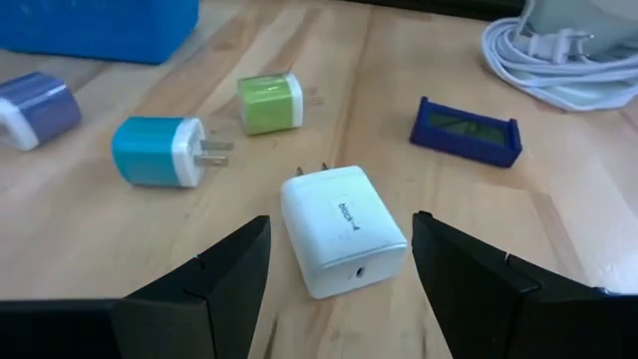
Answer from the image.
> My fingers vs the purple block at 41,114: how far apart, left to right? Answer in a sentence.
The left/right gap between the gripper fingers and the purple block at 41,114 measures 15.6 cm left.
> How much further along its pointing direction must the tool tip go to reach the level of the purple block at 41,114? Answer in a sentence.
Measured along the approach axis, the fingertips are short of the purple block at 41,114 by 7.5 cm.
> If I'm the end effector, what's the offset to the white charger at 349,240 from my fingertips? Answer in a sentence.
My fingers reach the white charger at 349,240 once I move 0.1 cm right, 0.7 cm down and 0.6 cm forward.
> Which direction, up or down in its own view, must the hand go to point right at the purple block at 41,114? Answer in a sentence.
As shown by the wrist cam, the gripper reaches the purple block at 41,114 in aim by moving up.
